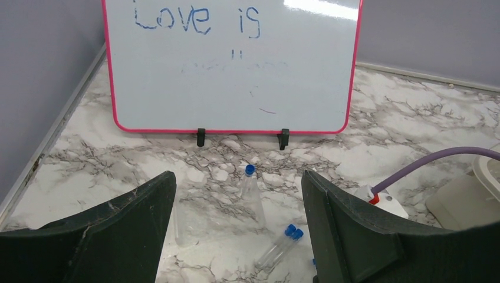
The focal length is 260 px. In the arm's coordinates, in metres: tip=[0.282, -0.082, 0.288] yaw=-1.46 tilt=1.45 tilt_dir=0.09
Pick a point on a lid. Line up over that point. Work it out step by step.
Lid: pixel (482, 163)
Going straight down, the gripper lands at: (219, 257)
Gap right in the picture ≈ 0.348 m
Gap up in the picture ≈ 0.098 m
Picture right, in the arm's axes = (cos(yaw), sin(yaw)) = (cos(-1.46), sin(-1.46)) = (0.111, -0.994)
Picture up, in the arm's axes = (-sin(yaw), cos(yaw)) = (0.994, 0.111)
Move = gap right * picture right + gap up * picture up = 0.348 * (0.111, -0.994) + 0.098 * (0.994, 0.111) = (0.136, -0.335) m
New position = tip + move = (0.282, -0.082) + (0.136, -0.335) = (0.418, -0.417) m
Distance to move = sqrt(0.136^2 + (-0.335)^2) = 0.362 m
Lined up already (within 0.02 m)? 0.362 >= 0.02, so no
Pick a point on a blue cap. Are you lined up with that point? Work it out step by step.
Blue cap: pixel (250, 170)
Going straight down, the gripper lands at: (219, 257)
Gap right in the picture ≈ 0.035 m
Gap up in the picture ≈ 0.099 m
Picture right, in the arm's axes = (cos(yaw), sin(yaw)) = (cos(-1.46), sin(-1.46)) = (0.111, -0.994)
Picture up, in the arm's axes = (-sin(yaw), cos(yaw)) = (0.994, 0.111)
Move = gap right * picture right + gap up * picture up = 0.035 * (0.111, -0.994) + 0.099 * (0.994, 0.111) = (0.102, -0.024) m
New position = tip + move = (0.282, -0.082) + (0.102, -0.024) = (0.384, -0.106) m
Distance to move = sqrt(0.102^2 + (-0.024)^2) = 0.105 m
Lined up (within 0.02 m)? 0.105 >= 0.02, so no
